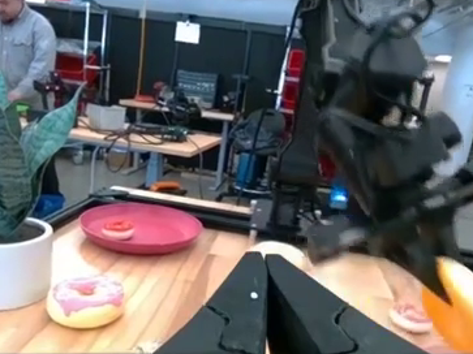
if the fingers only open to 0.18 metres, is the pink donut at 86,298 narrow enough for them? Write 1 for yes and 0 for no. -> 1
i need to know: does the pink donut go farther from the camera or closer to the camera when it's moved to the dark red plate at 167,229? -> farther
Left or right: which way does the dark red plate at 167,229 travel to reach the pink donut in this shot? -> left
Which way does the pink donut have to go in the picture to reach the dark red plate at 167,229? Up or down? -> up
